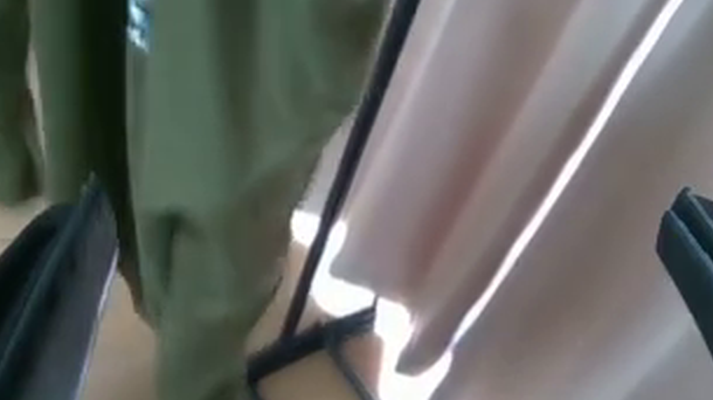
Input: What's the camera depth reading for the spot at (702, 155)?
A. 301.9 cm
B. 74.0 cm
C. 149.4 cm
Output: B.
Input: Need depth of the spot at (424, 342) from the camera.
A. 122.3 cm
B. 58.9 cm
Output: A.
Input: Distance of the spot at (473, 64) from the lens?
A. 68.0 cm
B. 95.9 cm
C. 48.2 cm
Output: B.
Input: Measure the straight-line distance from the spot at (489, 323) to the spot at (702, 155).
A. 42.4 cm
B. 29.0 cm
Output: A.
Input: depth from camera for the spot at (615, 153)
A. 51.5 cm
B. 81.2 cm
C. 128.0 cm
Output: B.
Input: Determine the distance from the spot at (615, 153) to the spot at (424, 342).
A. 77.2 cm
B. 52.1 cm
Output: B.
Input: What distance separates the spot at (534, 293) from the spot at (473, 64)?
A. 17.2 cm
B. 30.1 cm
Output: B.
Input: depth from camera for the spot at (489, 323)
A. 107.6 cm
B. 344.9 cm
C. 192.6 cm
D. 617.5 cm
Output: A.
